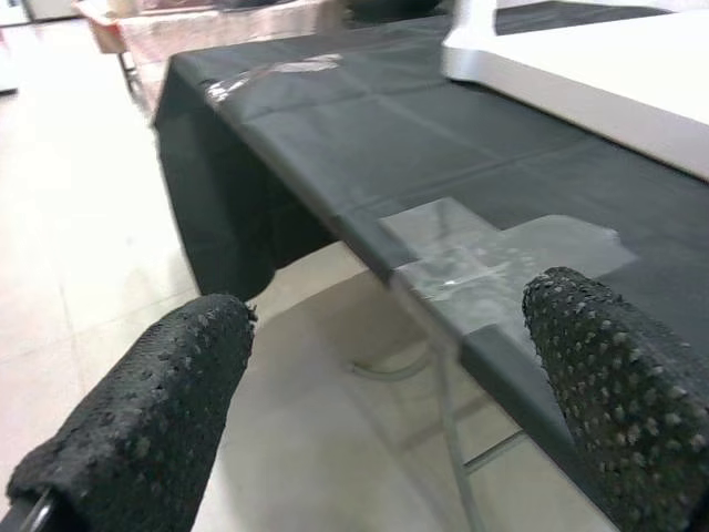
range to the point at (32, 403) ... 938 millimetres
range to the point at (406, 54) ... 554 millimetres
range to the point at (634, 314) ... 75 millimetres
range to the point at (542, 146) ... 318 millimetres
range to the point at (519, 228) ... 233 millimetres
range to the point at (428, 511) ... 773 millimetres
